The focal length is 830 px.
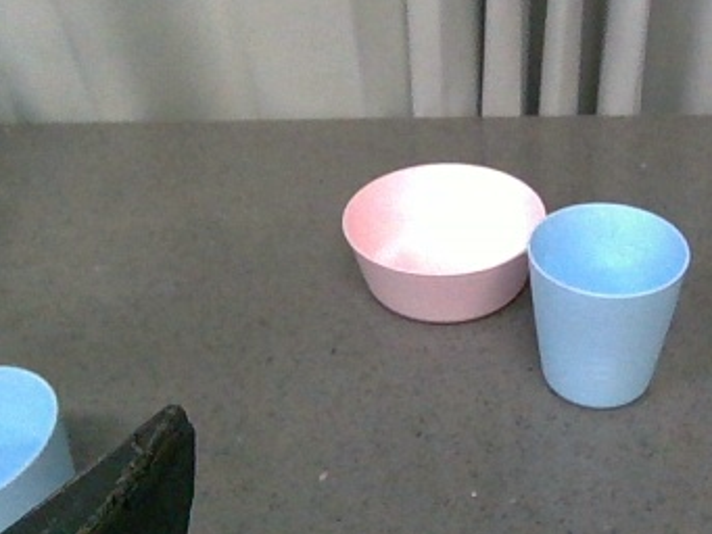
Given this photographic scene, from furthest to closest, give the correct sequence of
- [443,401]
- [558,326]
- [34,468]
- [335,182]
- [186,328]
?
1. [335,182]
2. [186,328]
3. [443,401]
4. [558,326]
5. [34,468]

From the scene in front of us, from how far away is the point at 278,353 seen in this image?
47.5cm

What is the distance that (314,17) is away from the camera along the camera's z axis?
67.5cm

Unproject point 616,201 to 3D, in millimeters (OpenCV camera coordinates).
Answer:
(186, -47, 575)

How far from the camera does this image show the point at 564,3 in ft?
2.059

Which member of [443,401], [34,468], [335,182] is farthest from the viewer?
[335,182]

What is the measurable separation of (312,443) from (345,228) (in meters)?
0.133

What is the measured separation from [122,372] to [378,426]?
15.0 cm

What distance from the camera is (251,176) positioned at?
0.646 meters

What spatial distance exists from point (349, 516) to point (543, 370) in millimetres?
124

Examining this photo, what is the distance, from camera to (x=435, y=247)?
54.0 centimetres

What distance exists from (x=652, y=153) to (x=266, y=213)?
0.987ft

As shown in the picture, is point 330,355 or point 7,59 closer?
point 330,355

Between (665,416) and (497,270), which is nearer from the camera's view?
(665,416)

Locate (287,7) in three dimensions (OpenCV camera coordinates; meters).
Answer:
(-0.054, -0.209, 0.674)

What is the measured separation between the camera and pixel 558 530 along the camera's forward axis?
0.359 meters

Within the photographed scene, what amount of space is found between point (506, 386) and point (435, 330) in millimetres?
60

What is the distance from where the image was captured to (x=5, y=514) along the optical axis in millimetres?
320

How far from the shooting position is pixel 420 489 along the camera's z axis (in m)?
0.386

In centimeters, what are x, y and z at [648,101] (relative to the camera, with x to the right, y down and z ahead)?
(25.3, -14.4, 69.2)

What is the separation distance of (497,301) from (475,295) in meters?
0.020

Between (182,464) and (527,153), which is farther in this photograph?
(527,153)

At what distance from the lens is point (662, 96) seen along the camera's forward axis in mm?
690
